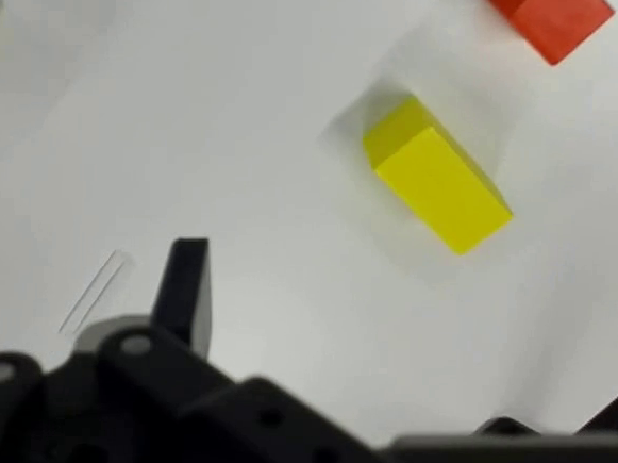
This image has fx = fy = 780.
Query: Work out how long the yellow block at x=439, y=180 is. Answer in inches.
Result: 2.6 in
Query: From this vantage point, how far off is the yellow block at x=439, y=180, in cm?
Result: 31.2 cm
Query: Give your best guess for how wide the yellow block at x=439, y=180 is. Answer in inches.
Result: 1.2 in
